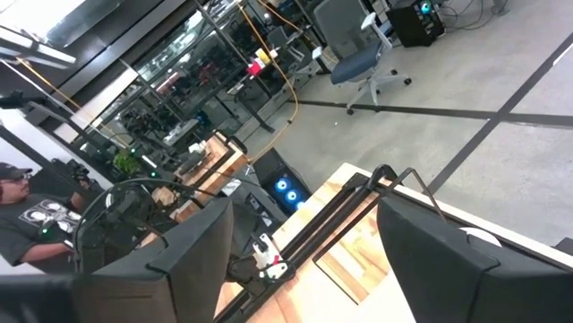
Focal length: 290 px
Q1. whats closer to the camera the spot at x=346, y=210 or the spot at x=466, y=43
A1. spot at x=346, y=210

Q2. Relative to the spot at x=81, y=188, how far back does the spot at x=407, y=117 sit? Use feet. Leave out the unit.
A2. 2.7

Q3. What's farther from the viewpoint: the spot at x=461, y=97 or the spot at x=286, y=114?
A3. spot at x=286, y=114

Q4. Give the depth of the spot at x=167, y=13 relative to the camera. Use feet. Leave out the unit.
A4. 14.1

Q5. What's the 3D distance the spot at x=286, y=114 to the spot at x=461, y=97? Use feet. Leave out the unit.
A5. 8.5

